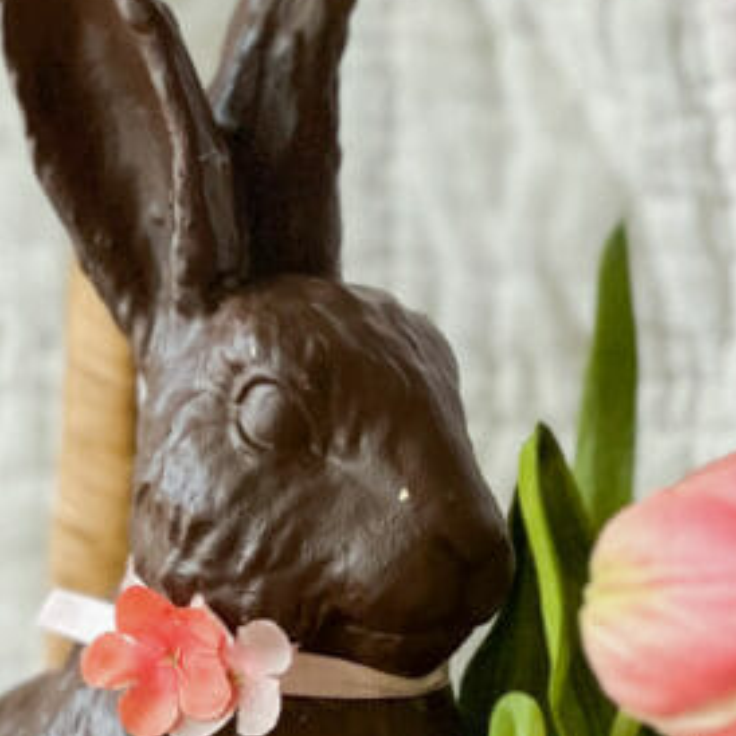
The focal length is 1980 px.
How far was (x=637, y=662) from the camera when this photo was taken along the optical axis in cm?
36

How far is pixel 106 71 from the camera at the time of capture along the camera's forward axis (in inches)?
21.7

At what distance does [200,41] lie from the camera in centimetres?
84

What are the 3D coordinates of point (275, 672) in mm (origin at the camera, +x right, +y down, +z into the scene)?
(-24, 77, 500)

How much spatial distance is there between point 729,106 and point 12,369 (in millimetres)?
326

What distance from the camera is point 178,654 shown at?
0.50 metres

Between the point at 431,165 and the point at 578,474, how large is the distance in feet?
0.89

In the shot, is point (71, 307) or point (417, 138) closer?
point (71, 307)

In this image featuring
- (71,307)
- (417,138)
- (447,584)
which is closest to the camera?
(447,584)

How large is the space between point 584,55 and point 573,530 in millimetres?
337

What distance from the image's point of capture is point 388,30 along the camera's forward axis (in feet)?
2.74

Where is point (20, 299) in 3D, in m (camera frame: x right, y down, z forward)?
(-0.15, -0.03, 0.86)

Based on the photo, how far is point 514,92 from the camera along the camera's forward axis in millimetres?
824

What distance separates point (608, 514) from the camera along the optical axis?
1.89 feet

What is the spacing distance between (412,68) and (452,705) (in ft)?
1.20

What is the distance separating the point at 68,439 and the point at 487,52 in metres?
0.26

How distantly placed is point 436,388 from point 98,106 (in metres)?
0.13

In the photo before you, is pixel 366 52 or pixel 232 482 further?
pixel 366 52

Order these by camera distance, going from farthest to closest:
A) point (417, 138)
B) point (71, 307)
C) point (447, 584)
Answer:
point (417, 138)
point (71, 307)
point (447, 584)

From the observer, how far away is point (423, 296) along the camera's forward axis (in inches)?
32.5

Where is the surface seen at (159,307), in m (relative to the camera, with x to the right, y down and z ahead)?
(-0.06, -0.02, 0.56)

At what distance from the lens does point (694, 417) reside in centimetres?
77

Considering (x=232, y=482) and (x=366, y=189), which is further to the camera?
(x=366, y=189)
